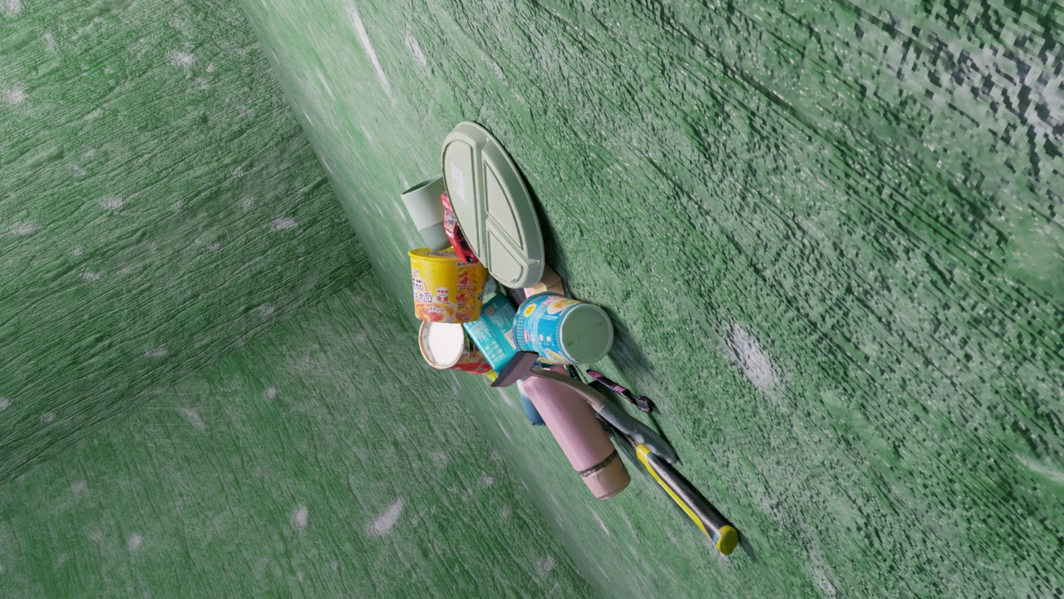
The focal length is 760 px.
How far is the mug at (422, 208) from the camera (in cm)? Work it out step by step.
Edges: (419, 183), (448, 246)
Actual span across the line of sight ≈ 11.4 cm
Apparent span = √((448 − 419)² + (246 − 183)²) = 69 px
Depth = focal length × actual span / apparent span = 760 × 11.4 / 69 = 125.6 cm
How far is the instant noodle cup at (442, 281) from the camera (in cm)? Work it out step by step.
Edges: (411, 276), (487, 276)
Actual span across the line of sight ≈ 12.5 cm
Apparent span = 487 − 411 = 76 px
Depth = focal length × actual span / apparent span = 760 × 12.5 / 76 = 125.0 cm
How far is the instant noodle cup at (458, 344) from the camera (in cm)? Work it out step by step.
Edges: (421, 354), (488, 362)
Actual span across the line of sight ≈ 12.4 cm
Apparent span = √((488 − 421)² + (362 − 354)²) = 67 px
Depth = focal length × actual span / apparent span = 760 × 12.4 / 67 = 140.7 cm
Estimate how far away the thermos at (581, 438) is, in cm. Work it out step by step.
Edges: (537, 377), (615, 495)
Actual span across the line of sight ≈ 20.1 cm
Apparent span = √((615 − 537)² + (495 − 377)²) = 141 px
Depth = focal length × actual span / apparent span = 760 × 20.1 / 141 = 108.3 cm
